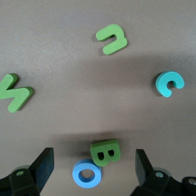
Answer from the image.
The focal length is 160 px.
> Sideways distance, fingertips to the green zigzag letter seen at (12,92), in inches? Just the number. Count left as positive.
3.3
